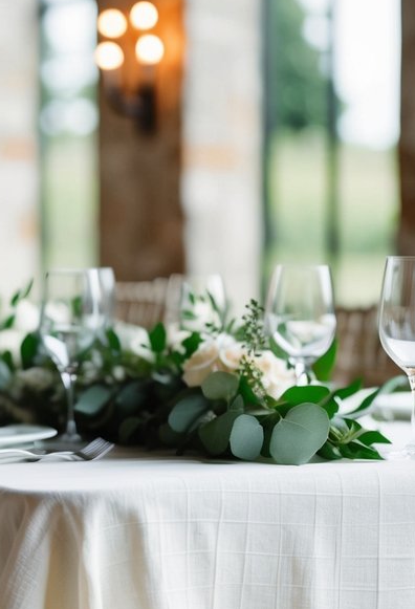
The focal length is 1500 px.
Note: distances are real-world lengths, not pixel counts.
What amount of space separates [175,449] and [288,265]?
0.93 ft

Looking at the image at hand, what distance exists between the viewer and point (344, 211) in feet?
21.3

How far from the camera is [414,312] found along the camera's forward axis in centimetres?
168

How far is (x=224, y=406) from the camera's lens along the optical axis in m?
1.72

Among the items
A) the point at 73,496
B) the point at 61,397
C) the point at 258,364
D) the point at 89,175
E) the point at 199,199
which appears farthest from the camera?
the point at 89,175

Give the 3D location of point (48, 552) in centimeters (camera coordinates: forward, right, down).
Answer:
(134, -14, 23)

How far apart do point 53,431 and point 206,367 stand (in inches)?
10.5

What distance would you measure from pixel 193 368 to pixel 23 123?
257 inches

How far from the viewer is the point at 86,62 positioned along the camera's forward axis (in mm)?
7889

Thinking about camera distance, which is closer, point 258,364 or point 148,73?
point 258,364

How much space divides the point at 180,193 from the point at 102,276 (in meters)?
4.73

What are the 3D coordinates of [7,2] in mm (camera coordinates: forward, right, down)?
(8077, -1067, -1606)

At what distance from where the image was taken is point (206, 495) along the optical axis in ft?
4.68

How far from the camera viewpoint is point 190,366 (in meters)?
1.75

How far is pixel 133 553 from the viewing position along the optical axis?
4.51 ft

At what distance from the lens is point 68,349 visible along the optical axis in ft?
6.05

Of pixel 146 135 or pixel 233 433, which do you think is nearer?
pixel 233 433

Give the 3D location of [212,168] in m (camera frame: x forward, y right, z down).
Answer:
(6.70, 0.02, -0.60)

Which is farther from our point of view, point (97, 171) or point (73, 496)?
point (97, 171)

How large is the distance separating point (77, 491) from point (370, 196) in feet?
16.8

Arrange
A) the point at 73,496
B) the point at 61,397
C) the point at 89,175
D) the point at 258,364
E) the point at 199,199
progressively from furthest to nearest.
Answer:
the point at 89,175 → the point at 199,199 → the point at 61,397 → the point at 258,364 → the point at 73,496

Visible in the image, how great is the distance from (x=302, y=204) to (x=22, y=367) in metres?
4.67

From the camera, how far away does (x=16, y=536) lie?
1360 mm
